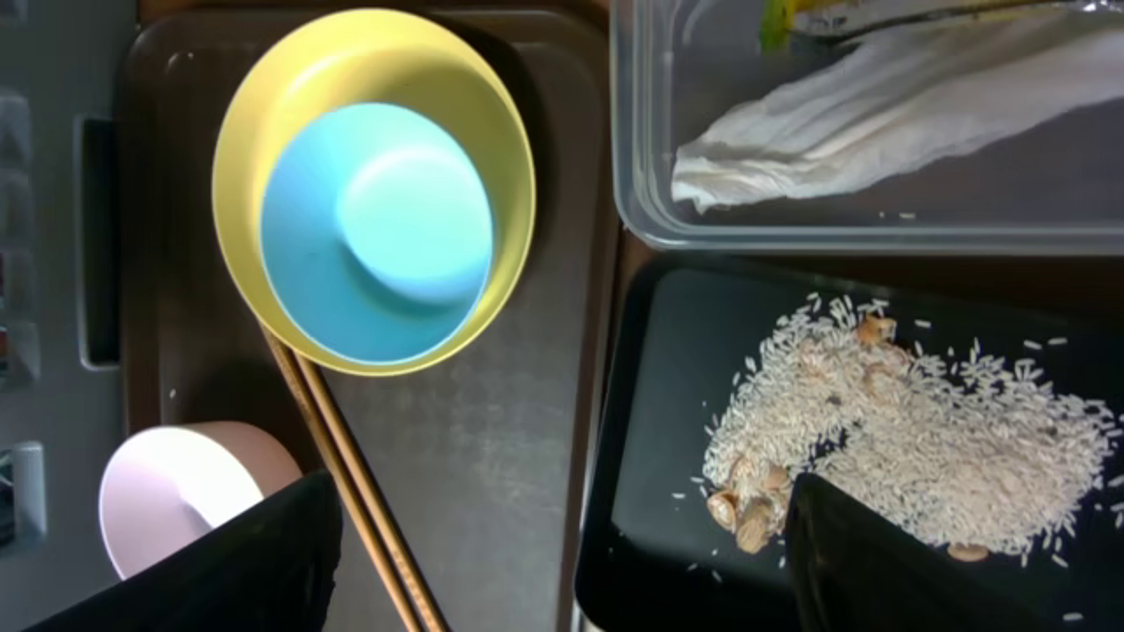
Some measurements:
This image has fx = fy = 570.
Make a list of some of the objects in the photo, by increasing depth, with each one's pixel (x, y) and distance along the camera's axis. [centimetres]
white cloth: [903, 102], 23.2 cm
clear plastic container: [1056, 186], 23.7 cm
white rice pile: [979, 450], 25.5 cm
brown nut: [871, 330], 26.1 cm
brown nut: [959, 552], 26.5 cm
brown nut: [806, 350], 26.6 cm
brown nut: [777, 476], 27.7 cm
brown nut: [742, 469], 27.9 cm
brown nut: [752, 532], 28.3 cm
brown nut: [722, 506], 28.7 cm
yellow bowl: [334, 60], 29.8 cm
black tray: [652, 555], 30.3 cm
blue bowl: [376, 227], 31.0 cm
brown tray: [478, 457], 31.8 cm
wooden chopstick: [366, 506], 33.9 cm
pink cup: [164, 488], 34.9 cm

